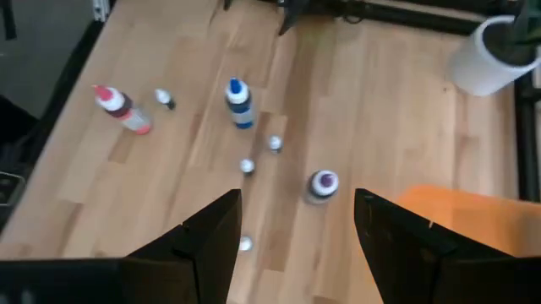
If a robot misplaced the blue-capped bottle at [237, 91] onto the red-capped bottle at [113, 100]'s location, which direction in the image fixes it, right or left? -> right
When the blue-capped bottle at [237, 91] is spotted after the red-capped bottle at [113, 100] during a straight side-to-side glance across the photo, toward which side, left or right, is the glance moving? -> right
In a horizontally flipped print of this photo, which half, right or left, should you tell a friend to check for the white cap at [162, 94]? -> right
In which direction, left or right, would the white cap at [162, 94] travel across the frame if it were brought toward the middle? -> right
